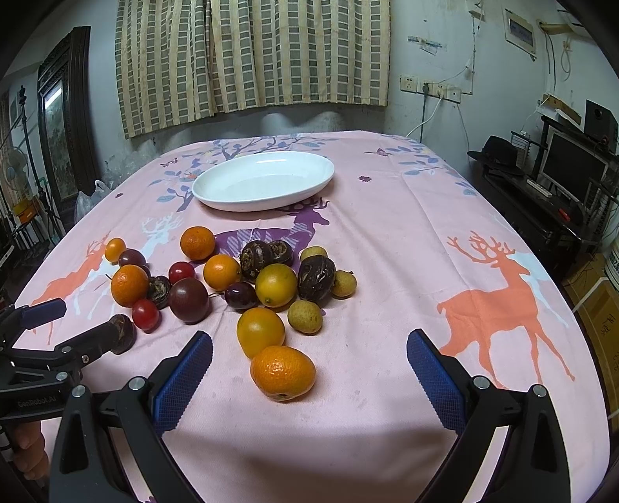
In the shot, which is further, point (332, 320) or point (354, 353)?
point (332, 320)

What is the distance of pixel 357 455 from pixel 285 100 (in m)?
1.157

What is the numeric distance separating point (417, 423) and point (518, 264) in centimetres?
24.3

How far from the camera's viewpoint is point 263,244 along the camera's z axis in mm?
237

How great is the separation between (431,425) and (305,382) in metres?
0.097

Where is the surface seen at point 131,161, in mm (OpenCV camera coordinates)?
(-999, -524, 1018)

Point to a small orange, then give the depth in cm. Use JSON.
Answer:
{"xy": [283, 374], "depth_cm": 13.1}

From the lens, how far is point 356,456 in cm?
11.1

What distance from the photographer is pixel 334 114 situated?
1041 mm

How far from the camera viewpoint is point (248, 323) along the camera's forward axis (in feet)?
0.552

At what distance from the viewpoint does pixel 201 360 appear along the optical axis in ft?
0.301

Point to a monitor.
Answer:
(572, 170)

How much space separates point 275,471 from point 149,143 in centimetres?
158.9

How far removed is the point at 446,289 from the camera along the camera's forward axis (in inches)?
8.41

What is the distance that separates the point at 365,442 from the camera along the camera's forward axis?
0.387 feet

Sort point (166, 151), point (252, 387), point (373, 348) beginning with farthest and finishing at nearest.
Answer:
1. point (166, 151)
2. point (373, 348)
3. point (252, 387)

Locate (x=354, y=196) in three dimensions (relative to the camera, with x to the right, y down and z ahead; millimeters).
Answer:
(73, -90, 384)

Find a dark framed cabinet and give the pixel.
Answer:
(62, 127)

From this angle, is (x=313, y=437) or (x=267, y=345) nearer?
(x=313, y=437)

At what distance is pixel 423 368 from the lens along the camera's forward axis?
85 mm
